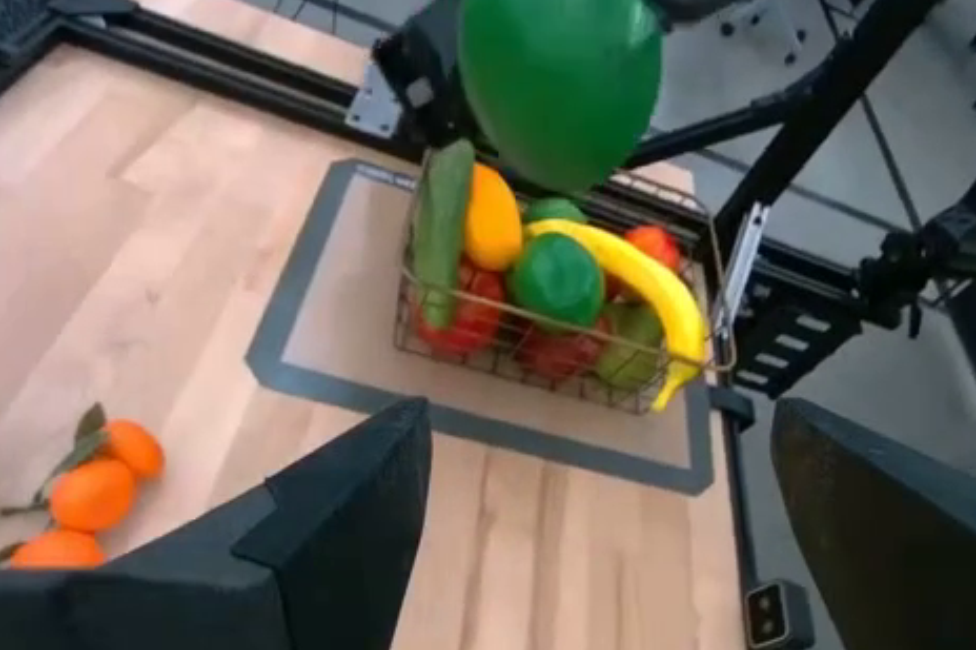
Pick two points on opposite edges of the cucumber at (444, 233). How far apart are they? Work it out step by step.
True size ~ 3.9 cm
Edge pixels: (412, 229), (462, 236)
Apparent size = sqrt((462 - 412)**2 + (236 - 229)**2) = 50 px
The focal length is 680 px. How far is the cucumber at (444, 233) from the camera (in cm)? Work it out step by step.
Distance from the camera = focal length * true size / apparent size = 680 * 3.9 / 50 = 53.0 cm
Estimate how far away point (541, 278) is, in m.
0.517
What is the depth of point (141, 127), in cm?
63.3
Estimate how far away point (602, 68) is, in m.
0.203
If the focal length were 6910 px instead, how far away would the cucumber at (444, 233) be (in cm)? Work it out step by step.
Distance from the camera = focal length * true size / apparent size = 6910 * 3.9 / 50 = 539.0 cm
